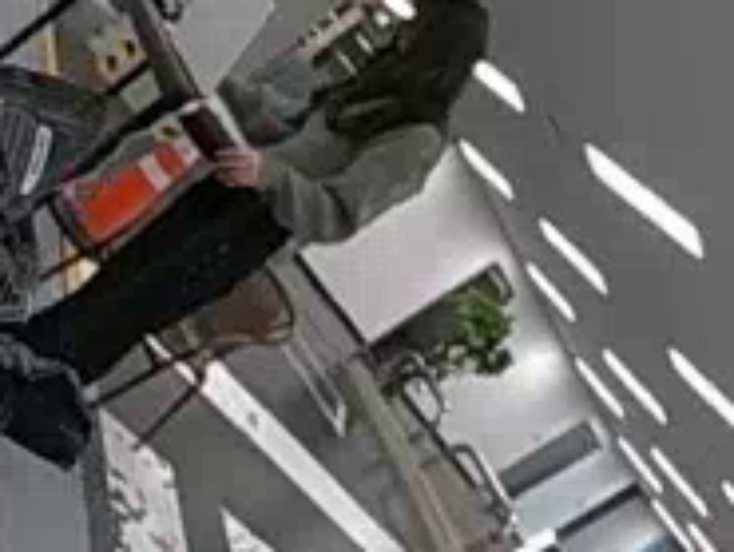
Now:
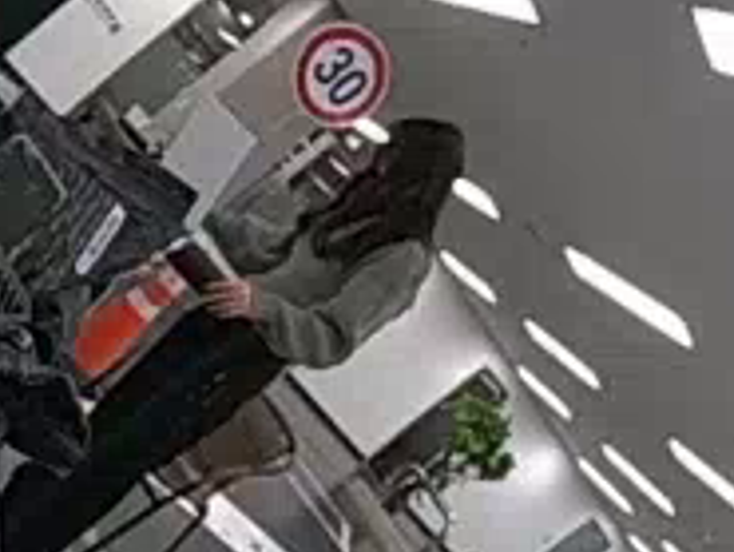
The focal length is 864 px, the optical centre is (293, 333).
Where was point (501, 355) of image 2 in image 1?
[512, 252]
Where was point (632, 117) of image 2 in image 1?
[671, 13]
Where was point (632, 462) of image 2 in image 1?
[630, 368]
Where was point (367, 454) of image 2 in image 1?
[368, 339]
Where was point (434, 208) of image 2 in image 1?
[450, 92]
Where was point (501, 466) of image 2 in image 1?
[499, 362]
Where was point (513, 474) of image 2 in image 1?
[511, 371]
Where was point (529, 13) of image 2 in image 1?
out of view
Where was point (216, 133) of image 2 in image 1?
out of view
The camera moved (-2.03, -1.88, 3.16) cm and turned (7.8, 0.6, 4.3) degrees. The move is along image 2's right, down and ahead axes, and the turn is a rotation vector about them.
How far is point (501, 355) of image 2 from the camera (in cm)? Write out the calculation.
In image 1: (512, 252)
Lens distortion: small
Corrected for the turn = (512, 252) rotated by (-7.8, -0.6, -4.3) degrees = (499, 354)
Parallax in x = 499 − 501 = -2 px, too small to triangulate
Depth by eye ≈ 760.5 cm
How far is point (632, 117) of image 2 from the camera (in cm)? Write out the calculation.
In image 1: (671, 13)
Lens distortion: small
Corrected for the turn = (671, 13) rotated by (-7.8, -0.6, -4.3) degrees = (625, 117)
Parallax in x = 625 − 632 = -7 px, too small to triangulate
Depth by eye ≈ 405.6 cm
